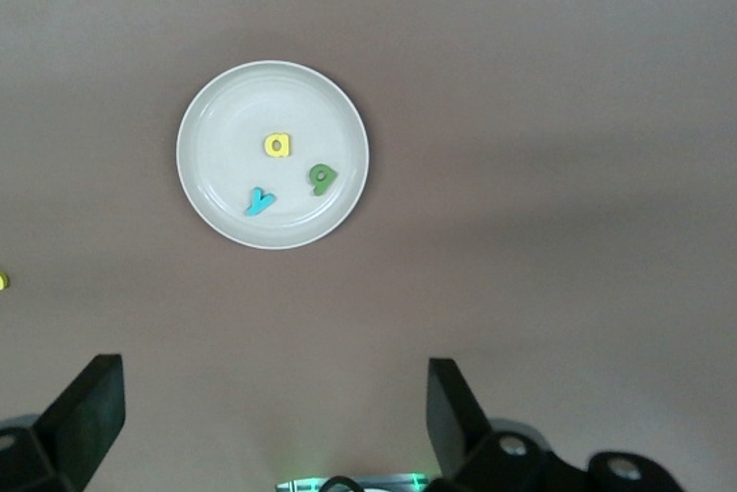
Compute the distance between the fingertips and the plate at (274, 155). Measure in centimeters.
Estimated at 39.7 cm.
